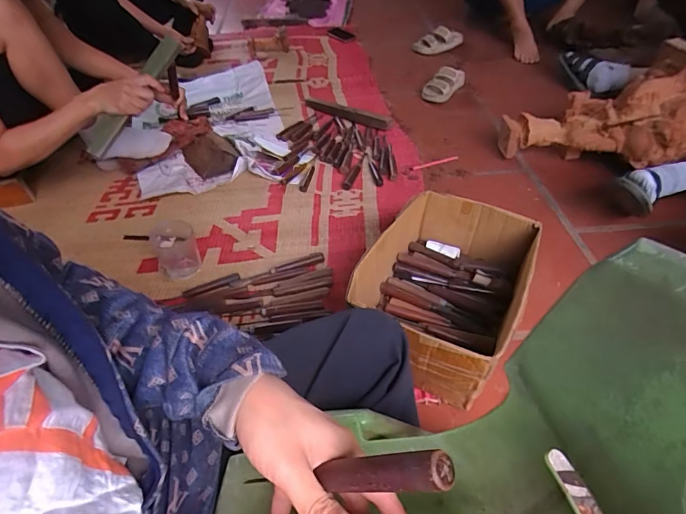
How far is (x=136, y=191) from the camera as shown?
1057 mm

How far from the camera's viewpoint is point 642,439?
0.24 m

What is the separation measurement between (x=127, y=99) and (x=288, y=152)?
1.408 ft

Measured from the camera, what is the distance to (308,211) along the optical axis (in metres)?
1.00

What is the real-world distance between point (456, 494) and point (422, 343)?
9.35 inches

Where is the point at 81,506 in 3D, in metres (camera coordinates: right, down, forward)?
(-0.135, 0.129, 0.208)

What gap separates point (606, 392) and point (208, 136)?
108.1 cm

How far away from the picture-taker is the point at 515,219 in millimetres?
740

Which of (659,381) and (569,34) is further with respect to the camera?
(569,34)

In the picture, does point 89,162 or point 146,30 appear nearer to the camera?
point 89,162

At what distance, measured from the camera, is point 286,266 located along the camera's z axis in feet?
2.85

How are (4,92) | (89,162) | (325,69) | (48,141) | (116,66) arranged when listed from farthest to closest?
(325,69) → (89,162) → (116,66) → (48,141) → (4,92)

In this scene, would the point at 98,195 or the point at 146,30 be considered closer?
the point at 98,195

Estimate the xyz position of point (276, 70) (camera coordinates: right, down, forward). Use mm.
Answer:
(-251, -696, 1531)

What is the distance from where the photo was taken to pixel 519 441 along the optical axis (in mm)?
351

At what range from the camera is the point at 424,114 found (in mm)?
1313

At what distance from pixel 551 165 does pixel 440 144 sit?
30.1 centimetres

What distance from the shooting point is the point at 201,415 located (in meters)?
0.27

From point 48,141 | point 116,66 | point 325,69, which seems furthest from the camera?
point 325,69

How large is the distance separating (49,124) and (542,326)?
987mm

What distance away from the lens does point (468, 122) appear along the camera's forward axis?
1.24 metres

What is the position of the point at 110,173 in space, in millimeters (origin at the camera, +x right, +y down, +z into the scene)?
(-628, -226, 1089)

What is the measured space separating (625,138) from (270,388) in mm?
1044
